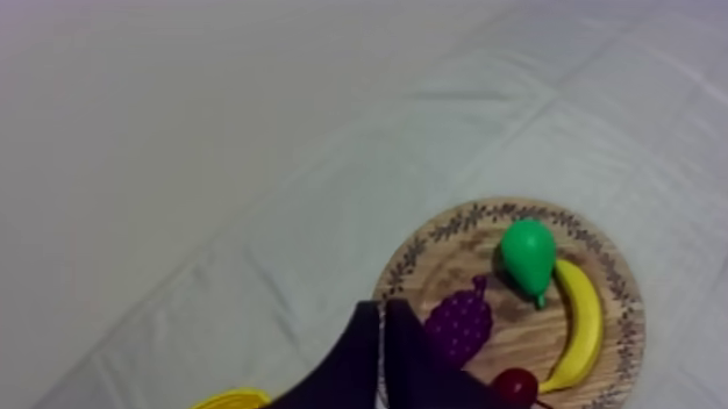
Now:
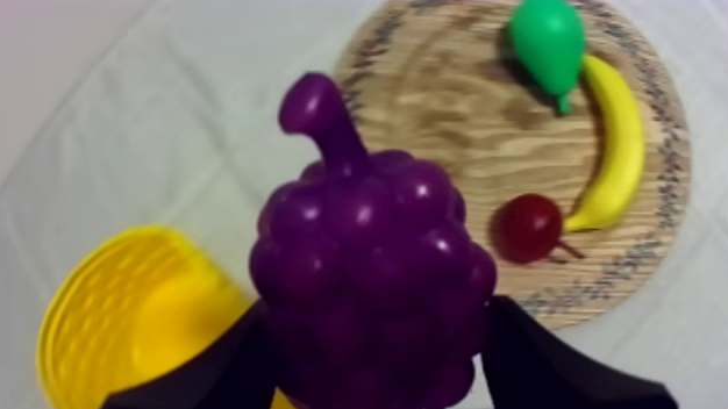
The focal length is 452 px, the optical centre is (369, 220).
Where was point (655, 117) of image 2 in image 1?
[614, 297]
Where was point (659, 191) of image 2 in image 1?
[618, 352]
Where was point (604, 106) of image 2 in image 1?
[570, 296]
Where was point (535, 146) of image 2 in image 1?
[520, 334]
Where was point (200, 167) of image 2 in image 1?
[275, 352]
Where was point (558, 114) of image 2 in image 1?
[537, 308]
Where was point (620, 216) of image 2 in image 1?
[584, 376]
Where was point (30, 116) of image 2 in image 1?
[131, 293]
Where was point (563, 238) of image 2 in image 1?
[540, 397]
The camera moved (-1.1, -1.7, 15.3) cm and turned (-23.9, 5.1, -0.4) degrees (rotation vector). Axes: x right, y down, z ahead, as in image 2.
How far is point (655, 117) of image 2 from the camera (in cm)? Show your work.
Same point in image 1: (614, 297)
Lens distortion: too large to triangulate
Depth ≈ 33.7 cm
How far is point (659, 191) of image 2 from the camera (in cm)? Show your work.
Same point in image 1: (618, 352)
Lens distortion: too large to triangulate
Depth ≈ 33.1 cm
